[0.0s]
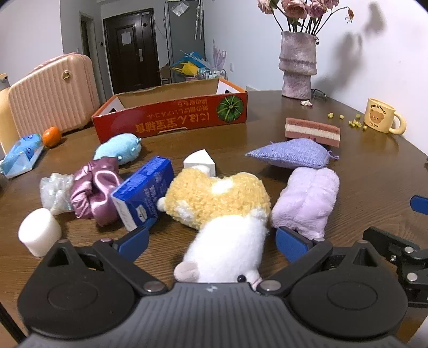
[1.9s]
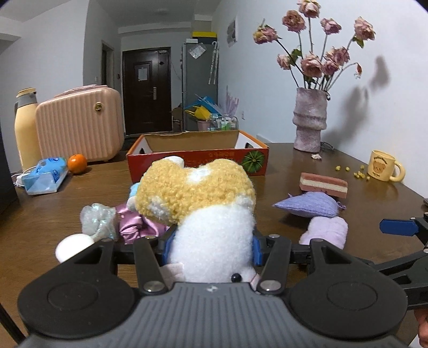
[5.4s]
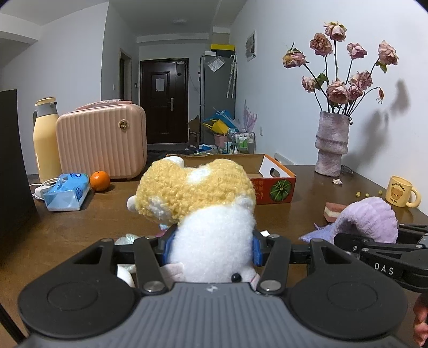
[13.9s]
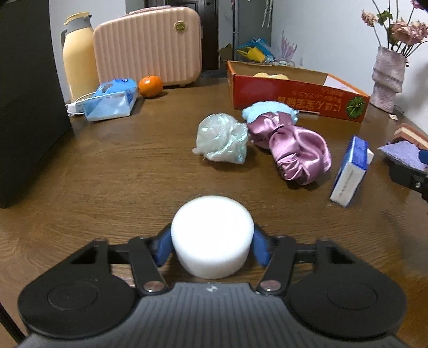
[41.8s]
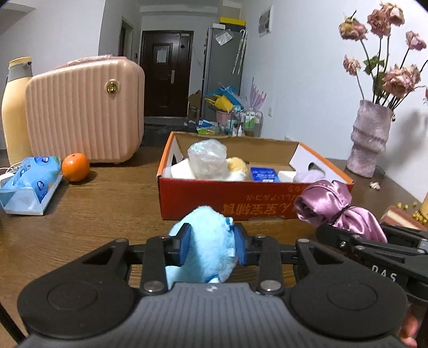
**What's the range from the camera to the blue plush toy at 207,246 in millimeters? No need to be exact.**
about 130 mm

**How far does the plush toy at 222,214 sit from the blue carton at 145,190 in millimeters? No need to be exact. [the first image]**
about 80 mm

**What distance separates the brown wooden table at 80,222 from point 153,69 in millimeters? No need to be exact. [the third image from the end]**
about 4805 mm

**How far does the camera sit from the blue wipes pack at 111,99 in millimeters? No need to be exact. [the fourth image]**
about 340 mm

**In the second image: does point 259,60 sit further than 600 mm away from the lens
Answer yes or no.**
yes

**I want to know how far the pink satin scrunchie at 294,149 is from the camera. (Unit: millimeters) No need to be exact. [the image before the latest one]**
about 202 mm

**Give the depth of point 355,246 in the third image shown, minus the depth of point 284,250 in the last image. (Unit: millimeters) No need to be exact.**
61 mm

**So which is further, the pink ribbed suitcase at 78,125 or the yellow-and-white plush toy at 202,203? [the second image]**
the pink ribbed suitcase

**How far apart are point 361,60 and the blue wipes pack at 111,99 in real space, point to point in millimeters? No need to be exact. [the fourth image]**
about 1280 mm

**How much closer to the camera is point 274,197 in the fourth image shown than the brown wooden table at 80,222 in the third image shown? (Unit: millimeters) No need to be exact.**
166 mm

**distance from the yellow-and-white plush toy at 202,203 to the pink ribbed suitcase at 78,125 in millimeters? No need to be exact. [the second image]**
about 581 mm

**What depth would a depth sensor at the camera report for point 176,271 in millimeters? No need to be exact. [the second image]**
about 94 mm

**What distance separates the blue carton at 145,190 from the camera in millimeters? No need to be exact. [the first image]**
about 185 mm

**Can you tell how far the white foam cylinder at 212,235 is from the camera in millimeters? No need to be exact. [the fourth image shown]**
about 120 mm

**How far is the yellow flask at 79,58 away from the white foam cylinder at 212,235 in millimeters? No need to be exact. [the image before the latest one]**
about 642 mm

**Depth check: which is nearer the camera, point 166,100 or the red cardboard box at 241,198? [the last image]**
the red cardboard box at 241,198

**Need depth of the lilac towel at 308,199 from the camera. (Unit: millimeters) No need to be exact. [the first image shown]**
about 157 mm

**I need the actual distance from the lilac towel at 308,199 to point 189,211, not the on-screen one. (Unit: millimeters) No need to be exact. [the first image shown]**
about 104 mm

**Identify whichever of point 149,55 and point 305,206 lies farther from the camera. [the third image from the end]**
point 149,55

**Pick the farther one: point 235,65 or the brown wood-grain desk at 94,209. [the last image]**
point 235,65

